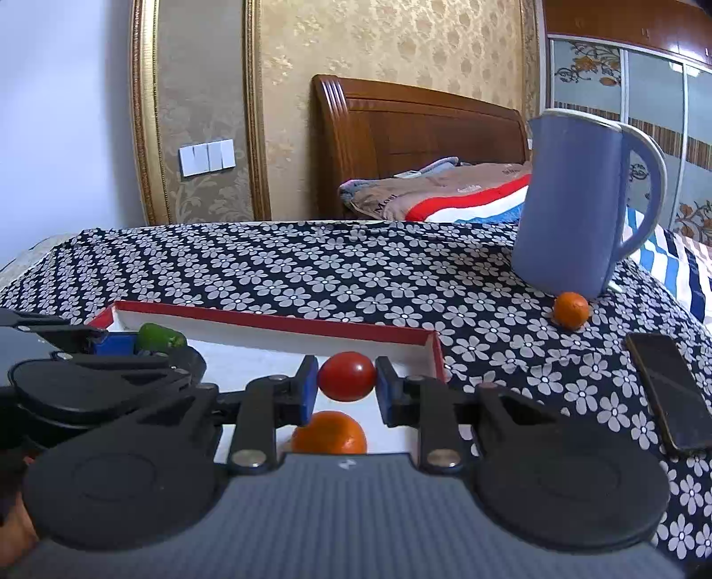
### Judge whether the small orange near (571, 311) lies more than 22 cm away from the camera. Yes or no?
yes

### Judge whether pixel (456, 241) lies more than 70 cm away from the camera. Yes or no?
no

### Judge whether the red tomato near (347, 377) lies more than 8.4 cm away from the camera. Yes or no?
yes

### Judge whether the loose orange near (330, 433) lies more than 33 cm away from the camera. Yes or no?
no

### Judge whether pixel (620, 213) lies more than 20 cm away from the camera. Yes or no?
yes

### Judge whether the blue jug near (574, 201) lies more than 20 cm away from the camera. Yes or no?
yes

